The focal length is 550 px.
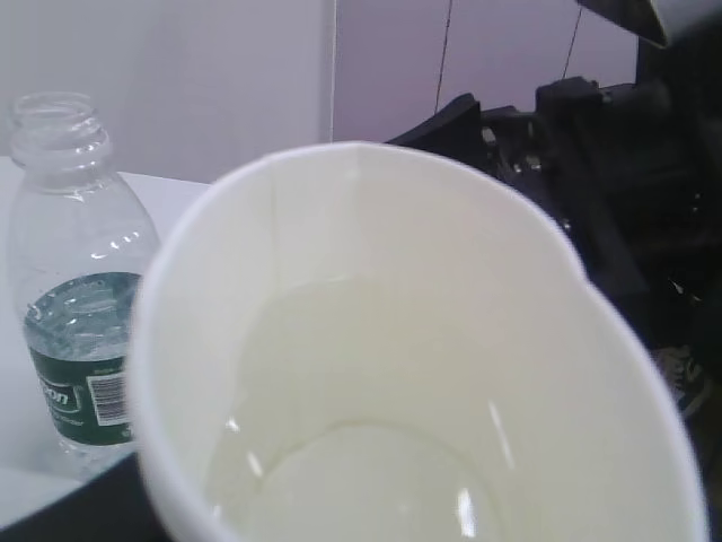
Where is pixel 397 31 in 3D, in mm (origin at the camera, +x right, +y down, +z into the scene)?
(122, -743, 1871)

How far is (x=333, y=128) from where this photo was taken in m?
2.068

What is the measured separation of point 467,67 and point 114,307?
72.22 inches

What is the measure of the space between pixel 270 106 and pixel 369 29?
72.3 cm

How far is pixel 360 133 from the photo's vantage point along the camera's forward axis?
2.057 metres

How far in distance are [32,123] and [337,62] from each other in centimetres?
186.7

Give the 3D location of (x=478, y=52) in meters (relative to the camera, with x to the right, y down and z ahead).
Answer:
(0.390, -0.663, 1.850)

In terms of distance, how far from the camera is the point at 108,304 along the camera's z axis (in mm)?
220

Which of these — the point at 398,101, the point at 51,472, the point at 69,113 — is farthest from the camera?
the point at 398,101

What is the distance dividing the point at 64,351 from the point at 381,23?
184.4 centimetres

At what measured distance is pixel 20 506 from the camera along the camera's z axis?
246 millimetres

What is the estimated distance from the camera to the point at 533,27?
1.788m

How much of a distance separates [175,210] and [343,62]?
5.245ft

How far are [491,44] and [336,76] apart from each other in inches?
21.07

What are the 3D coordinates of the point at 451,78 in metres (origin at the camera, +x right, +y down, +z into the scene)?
(0.310, -0.596, 1.906)

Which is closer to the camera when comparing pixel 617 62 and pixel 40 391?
pixel 40 391

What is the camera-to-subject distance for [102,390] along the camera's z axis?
0.753 feet

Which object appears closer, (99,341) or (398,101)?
(99,341)

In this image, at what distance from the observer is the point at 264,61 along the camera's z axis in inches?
49.25

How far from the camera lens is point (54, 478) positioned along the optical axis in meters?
0.258

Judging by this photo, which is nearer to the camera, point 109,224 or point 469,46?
point 109,224

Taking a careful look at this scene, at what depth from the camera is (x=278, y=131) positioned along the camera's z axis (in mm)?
1425

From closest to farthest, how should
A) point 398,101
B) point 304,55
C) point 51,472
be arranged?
1. point 51,472
2. point 304,55
3. point 398,101
